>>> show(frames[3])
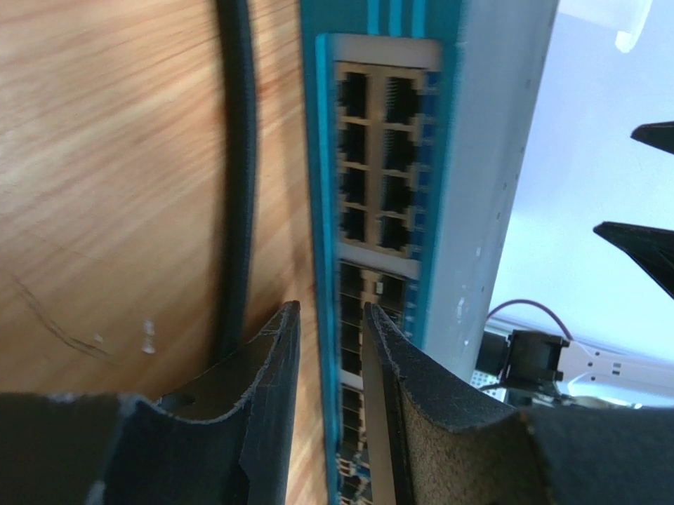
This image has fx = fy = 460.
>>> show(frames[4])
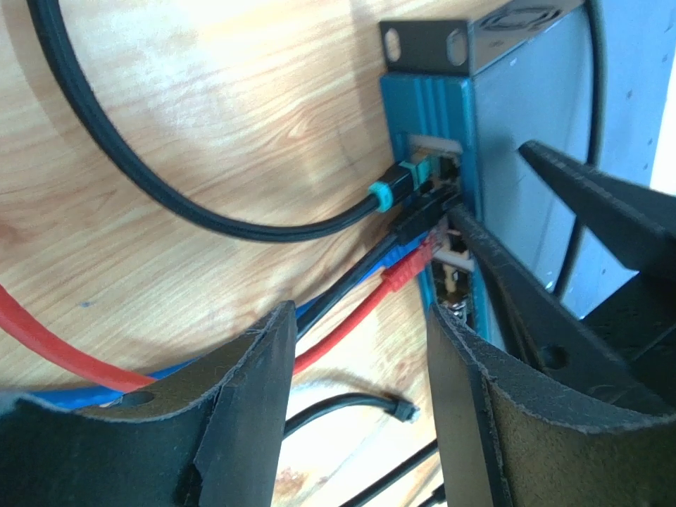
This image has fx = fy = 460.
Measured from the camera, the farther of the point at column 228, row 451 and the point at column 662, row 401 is the point at column 662, row 401.
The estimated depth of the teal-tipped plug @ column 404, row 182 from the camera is nineteen centimetres.
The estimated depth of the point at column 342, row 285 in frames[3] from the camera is seventeen centimetres.
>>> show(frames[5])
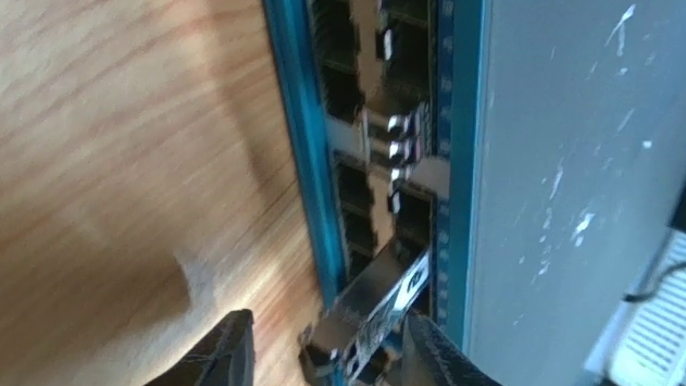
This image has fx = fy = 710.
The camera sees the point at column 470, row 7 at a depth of eleven centimetres.
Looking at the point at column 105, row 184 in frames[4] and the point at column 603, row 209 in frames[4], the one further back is the point at column 603, row 209 in frames[4].
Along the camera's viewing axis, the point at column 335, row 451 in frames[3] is twenty-three centimetres out.
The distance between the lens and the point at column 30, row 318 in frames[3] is seven centimetres.
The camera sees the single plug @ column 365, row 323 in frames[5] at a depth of fifteen centimetres.
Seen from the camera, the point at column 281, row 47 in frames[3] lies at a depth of twelve centimetres.
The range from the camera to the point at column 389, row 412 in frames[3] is seven centimetres.
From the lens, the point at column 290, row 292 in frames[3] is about fifteen centimetres away.
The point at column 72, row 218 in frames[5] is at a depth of eleven centimetres.
